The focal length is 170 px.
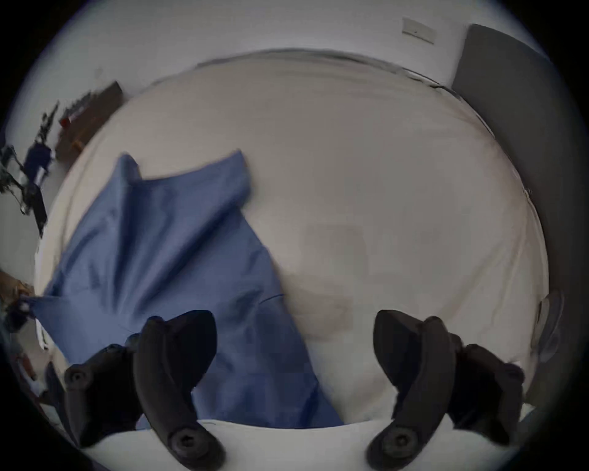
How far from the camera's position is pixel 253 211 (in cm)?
14.8

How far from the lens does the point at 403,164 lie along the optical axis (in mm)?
169

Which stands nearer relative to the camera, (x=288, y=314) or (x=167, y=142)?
(x=288, y=314)

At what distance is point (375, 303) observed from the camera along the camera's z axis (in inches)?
4.60

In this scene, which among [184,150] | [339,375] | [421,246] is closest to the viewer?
[339,375]

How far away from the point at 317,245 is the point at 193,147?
0.672 ft

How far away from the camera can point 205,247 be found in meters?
0.136

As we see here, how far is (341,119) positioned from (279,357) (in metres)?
0.274

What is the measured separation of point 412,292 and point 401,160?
151 mm

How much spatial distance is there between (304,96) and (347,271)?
0.923ft

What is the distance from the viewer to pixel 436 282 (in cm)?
11.9

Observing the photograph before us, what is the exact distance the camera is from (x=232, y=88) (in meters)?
0.266

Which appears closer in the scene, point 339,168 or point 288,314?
point 288,314

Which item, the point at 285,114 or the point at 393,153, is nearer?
the point at 393,153

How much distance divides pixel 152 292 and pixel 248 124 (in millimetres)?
230

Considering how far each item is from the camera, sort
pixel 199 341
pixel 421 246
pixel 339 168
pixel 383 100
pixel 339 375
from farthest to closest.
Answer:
pixel 383 100, pixel 339 168, pixel 421 246, pixel 339 375, pixel 199 341

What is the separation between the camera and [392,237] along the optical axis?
136mm

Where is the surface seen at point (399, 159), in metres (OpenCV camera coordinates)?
(0.125, -0.091, 0.171)

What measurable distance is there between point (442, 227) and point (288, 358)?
186 mm

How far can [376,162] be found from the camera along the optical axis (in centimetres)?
16.9

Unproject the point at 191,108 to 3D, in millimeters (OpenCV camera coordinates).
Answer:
(-203, -251, 244)

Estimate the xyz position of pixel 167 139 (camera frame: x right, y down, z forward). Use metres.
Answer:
(-0.207, -0.159, 0.207)

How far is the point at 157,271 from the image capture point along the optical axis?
0.126m
